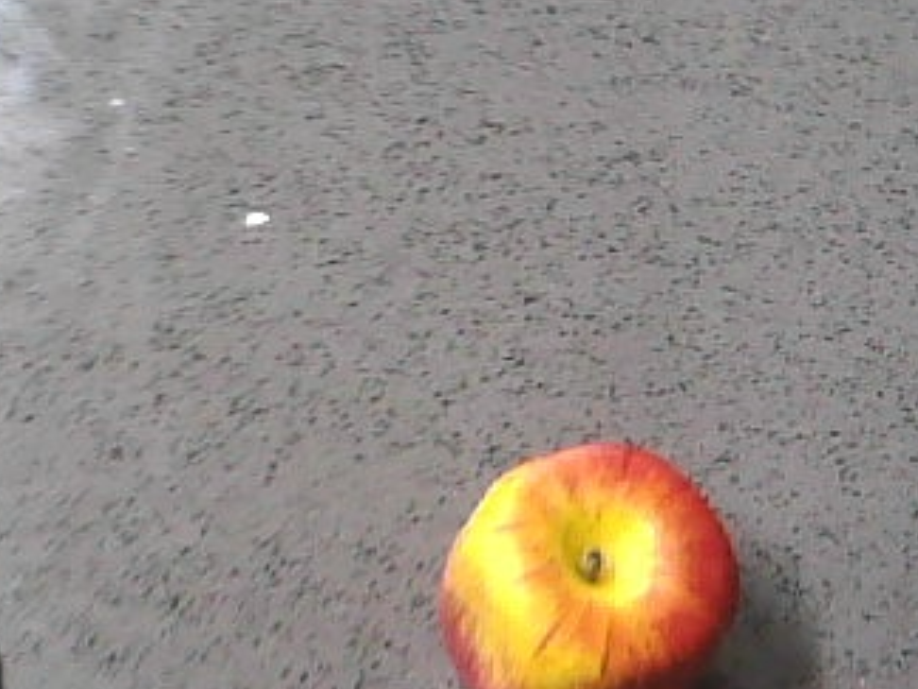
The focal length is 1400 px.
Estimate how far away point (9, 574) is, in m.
0.383
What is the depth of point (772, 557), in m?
0.399
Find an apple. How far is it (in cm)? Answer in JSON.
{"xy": [593, 577], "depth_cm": 32.6}
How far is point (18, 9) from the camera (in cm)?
48.8
